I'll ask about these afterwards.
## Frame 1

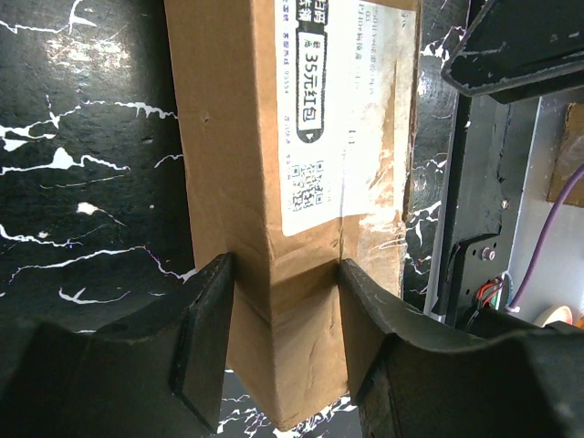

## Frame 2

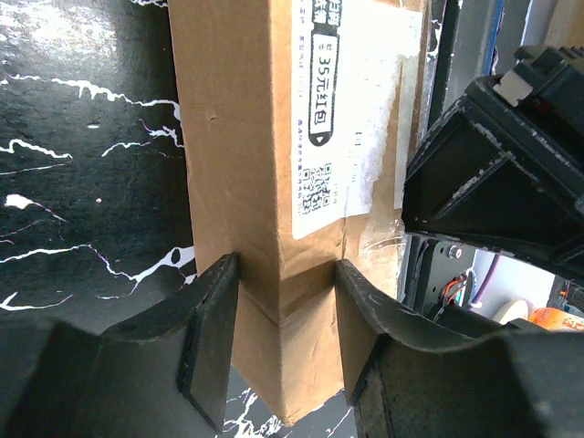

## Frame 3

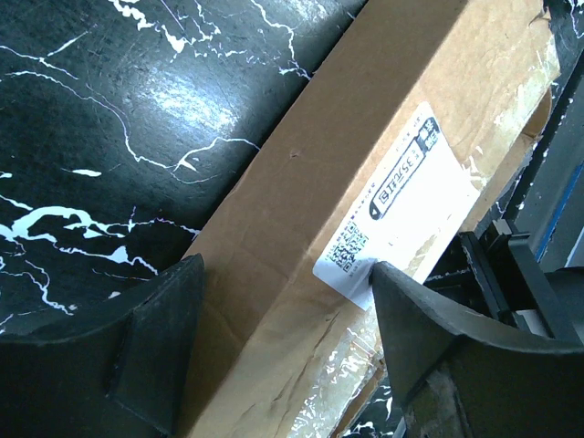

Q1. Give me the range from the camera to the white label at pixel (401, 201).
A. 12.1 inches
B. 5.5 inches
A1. B

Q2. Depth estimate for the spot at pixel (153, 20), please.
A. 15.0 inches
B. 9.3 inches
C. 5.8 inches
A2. C

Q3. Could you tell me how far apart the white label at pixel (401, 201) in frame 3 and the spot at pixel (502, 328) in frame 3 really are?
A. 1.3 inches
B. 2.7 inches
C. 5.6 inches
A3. B

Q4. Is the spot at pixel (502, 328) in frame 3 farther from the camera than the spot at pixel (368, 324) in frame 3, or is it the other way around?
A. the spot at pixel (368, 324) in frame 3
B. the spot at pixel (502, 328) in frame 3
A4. A

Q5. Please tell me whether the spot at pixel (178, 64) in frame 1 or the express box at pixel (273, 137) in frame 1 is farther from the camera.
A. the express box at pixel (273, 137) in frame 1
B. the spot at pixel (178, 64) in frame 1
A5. B

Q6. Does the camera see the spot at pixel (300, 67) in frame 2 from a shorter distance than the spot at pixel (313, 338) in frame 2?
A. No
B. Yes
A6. B

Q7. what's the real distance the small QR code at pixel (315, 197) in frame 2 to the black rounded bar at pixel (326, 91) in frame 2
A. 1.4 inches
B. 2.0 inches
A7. A

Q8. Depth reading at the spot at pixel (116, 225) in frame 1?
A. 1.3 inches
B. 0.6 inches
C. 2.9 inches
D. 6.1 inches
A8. D

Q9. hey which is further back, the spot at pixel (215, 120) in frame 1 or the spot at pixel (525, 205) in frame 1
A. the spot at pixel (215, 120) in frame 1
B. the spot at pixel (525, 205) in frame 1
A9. B

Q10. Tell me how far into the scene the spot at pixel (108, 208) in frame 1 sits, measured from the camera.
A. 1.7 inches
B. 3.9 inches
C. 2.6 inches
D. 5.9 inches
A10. D

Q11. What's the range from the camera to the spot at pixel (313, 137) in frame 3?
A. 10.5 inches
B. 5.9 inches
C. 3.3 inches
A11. B

